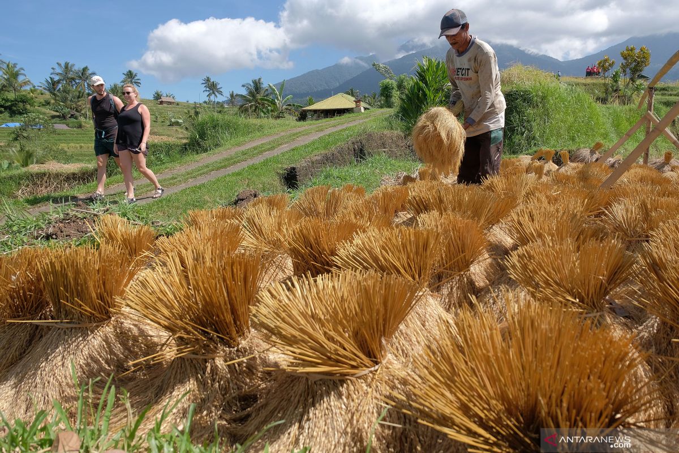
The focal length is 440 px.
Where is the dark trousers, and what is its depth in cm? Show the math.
Position in the image: (479, 159)
Endpoints: (465, 183), (489, 132)
Size in the image = sqrt((489 - 465)**2 + (183 - 132)**2) = 56 px
True size ~ 50.2 cm
Depth = focal length * true size / size in the image = 440 * 50.2 / 56 = 394.4 cm
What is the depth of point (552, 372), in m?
1.599
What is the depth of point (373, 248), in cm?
210.0
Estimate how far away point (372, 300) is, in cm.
182.1
